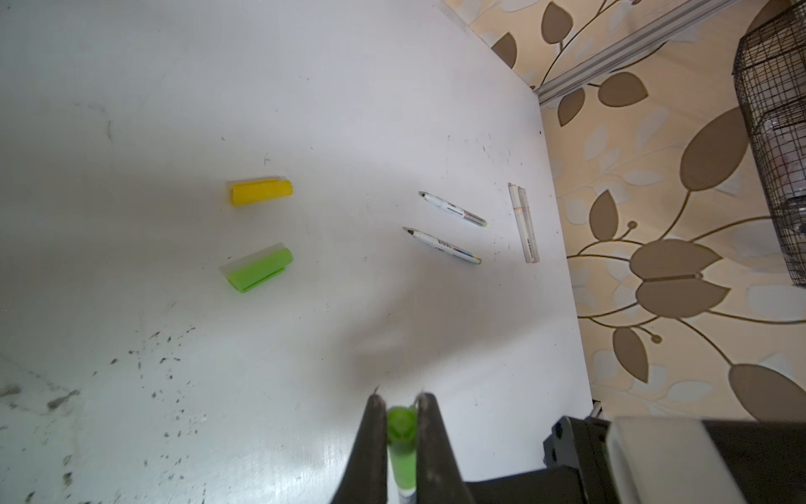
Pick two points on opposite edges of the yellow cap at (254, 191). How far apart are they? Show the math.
True span ≈ 4.1 cm
Endpoints: (231, 195), (292, 187)
Apparent span = sqrt((292 - 231)^2 + (195 - 187)^2) = 62 px
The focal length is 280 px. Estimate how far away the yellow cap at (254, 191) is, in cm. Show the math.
Depth = focal length * true span / apparent span = 280 * 4.1 / 62 = 18.5 cm
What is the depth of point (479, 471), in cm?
31.9
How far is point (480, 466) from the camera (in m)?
0.32
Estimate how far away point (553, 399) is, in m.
0.48
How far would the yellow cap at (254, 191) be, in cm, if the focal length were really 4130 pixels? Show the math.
Depth = focal length * true span / apparent span = 4130 * 4.1 / 62 = 273.1 cm
